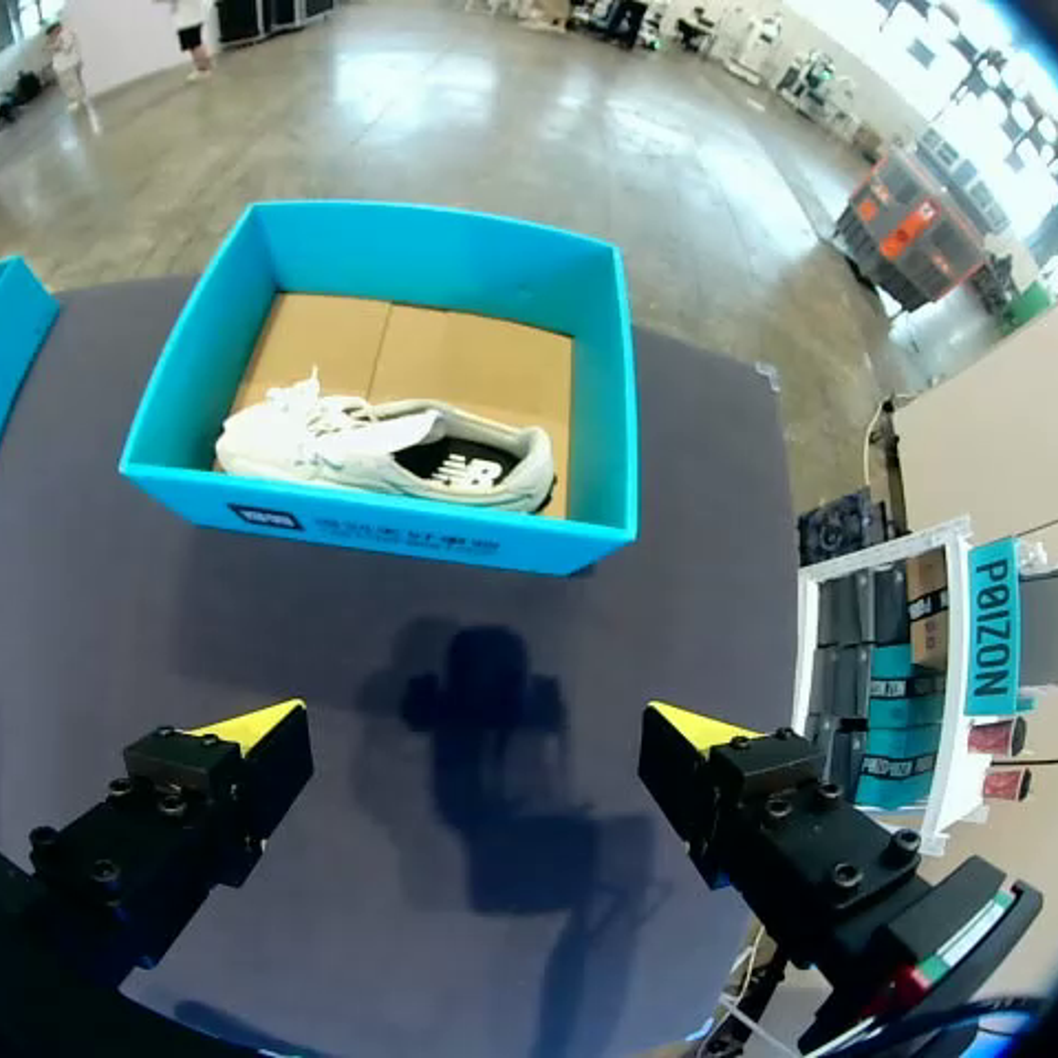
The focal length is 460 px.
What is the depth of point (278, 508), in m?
0.308
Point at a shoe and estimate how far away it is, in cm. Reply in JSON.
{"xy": [303, 441], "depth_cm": 33.3}
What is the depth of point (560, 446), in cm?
46.0
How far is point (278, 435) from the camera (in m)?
0.341
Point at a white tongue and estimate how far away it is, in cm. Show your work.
Location: (391, 435)
Opposite edges: (323, 450), (438, 425)
Span in pixels = √((438 − 323)² + (450 − 425)²) = 118 px
Actual span ≈ 8.5 cm
Distance = focal length × actual span / span in pixels = 460 × 8.5 / 118 = 33.1 cm
